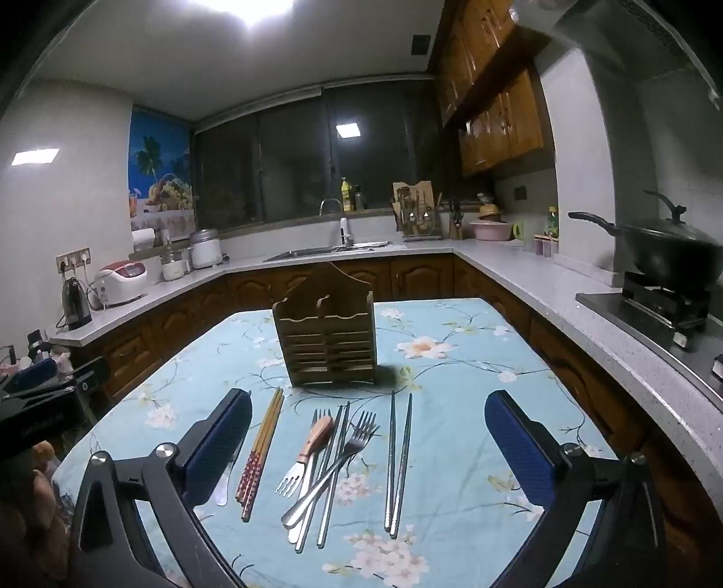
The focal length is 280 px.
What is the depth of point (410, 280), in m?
1.563
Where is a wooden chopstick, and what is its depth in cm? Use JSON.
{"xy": [252, 460], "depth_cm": 27.7}
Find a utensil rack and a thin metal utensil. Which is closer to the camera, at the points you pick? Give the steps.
Utensil rack: at (325, 319), depth ≈ 39.5 cm
Thin metal utensil: at (407, 425), depth ≈ 32.4 cm
Comparison: 32.4 < 39.5
Closer: thin metal utensil
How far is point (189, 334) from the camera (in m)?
1.272
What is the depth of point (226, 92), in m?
1.539
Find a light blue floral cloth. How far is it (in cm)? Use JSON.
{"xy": [468, 517], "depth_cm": 18.6}
